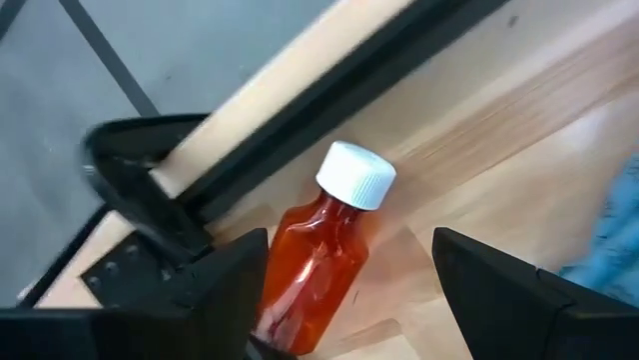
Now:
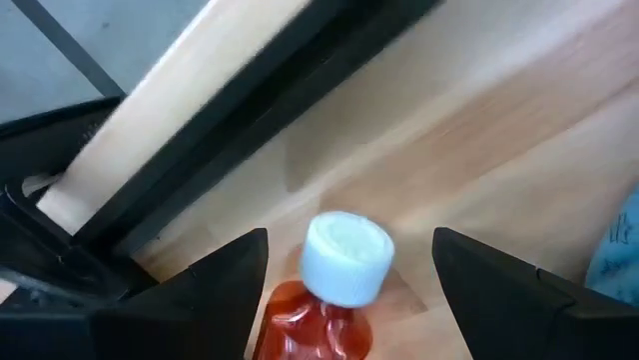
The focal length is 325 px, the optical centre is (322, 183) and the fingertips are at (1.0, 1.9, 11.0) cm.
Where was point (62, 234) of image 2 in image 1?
[165, 198]
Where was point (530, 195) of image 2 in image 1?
[528, 185]
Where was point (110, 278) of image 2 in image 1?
[195, 235]
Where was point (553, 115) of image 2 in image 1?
[549, 118]
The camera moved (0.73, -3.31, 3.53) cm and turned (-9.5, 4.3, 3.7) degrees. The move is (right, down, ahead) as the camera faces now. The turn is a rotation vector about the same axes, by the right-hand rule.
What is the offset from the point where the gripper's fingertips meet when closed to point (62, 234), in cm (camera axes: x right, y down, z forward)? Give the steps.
Match in image 1: (165, 198)
Lens distortion: small
Corrected for the turn = (165, 198) rotated by (9.5, -4.3, -3.7) degrees = (133, 155)
Parallax in y = 155 - 234 = -79 px
Pixels from centre = 155 - 183 = -28 px
Depth = (focal length * move down - pixels from centre * move ahead) / parallax = (325 * (-3.31) - (-28) * 3.53) / (-79) = (-1075.75 - (-98.84)) / (-79) = -976.91 / (-79) = 12.4 cm
Right of the camera ~ -10.1 cm
Down from the camera ~ 2.0 cm
Offset = (right, down, depth) - fingertips = (-10.1, 2.0, 12.4) - (1.0, 1.9, 11.0) = (-11.1, 0.1, 1.4) cm
Between the fingers? no
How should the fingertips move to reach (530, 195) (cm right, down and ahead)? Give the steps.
Match in image 1: (528, 185)
Lens distortion: small
Corrected for the turn = (528, 185) rotated by (9.5, -4.3, -3.7) degrees = (496, 120)
Parallax in y = 120 - 195 = -75 px
Pixels from centre = 120 - 183 = -63 px
Depth = (focal length * move down - pixels from centre * move ahead) / parallax = (325 * (-3.31) - (-63) * 3.53) / (-75) = (-1075.75 - (-222.39)) / (-75) = -853.36 / (-75) = 11.4 cm
Right of the camera = (x - centre x) * depth / focal length = (530 - 322) * 11.4 / 325 = 7.3 cm
Down from the camera = (y - centre y) * depth / focal length = (195 - 183) * 11.4 / 325 = 0.4 cm
Offset = (right, down, depth) - fingertips = (7.3, 0.4, 11.4) - (1.0, 1.9, 11.0) = (6.3, -1.5, 0.4) cm
Between the fingers? no
